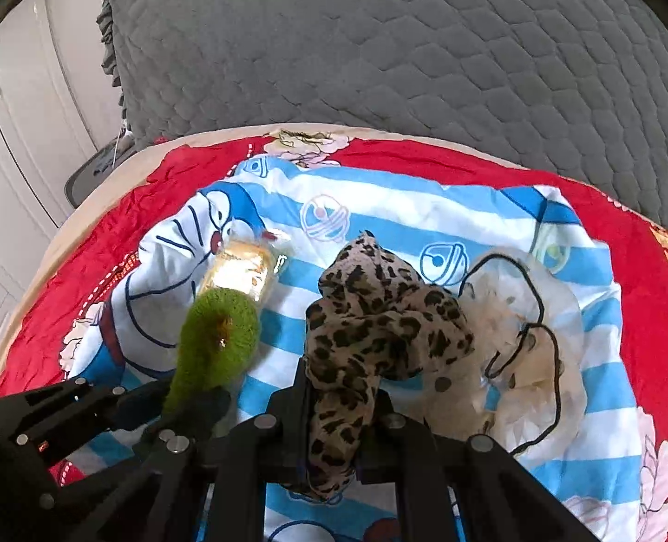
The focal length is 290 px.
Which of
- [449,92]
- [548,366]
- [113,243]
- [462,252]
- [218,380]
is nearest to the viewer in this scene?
[548,366]

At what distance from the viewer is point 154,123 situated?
470 mm

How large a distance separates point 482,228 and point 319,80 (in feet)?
1.101

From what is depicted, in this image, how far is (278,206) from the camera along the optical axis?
201 millimetres

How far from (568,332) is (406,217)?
4.61 inches

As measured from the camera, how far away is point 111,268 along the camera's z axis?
21.6cm

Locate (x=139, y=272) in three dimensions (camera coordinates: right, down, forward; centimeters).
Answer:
(-12.6, -0.1, 15.5)

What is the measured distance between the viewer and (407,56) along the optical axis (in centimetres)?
29.0

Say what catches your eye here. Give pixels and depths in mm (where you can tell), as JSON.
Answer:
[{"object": "small grey tray", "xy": [97, 173]}, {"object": "leopard-print scrunchie", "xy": [380, 321], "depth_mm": 90}, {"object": "black cord", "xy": [524, 335]}]

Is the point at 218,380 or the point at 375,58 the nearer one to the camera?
the point at 218,380

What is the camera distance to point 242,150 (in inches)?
12.63

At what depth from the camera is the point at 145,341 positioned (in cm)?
16.3

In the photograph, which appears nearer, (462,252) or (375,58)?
(462,252)

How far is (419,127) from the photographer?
352mm

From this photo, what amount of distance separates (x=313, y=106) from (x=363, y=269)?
1.220 feet

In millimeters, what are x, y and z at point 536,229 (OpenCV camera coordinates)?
(124, -28, 143)

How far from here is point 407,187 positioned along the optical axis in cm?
17.4

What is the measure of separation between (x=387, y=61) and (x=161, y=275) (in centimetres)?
36.7
